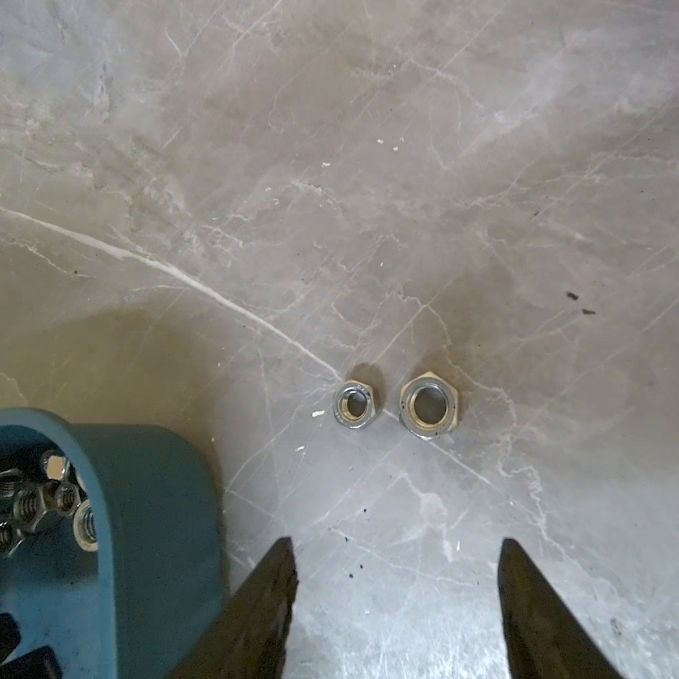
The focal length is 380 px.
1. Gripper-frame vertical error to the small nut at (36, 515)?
Go 7.8 centimetres down.
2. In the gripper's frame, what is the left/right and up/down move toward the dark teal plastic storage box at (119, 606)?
Jog 8.6 centimetres left and 3.8 centimetres down.
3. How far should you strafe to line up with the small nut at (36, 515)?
It's 18.5 centimetres left.
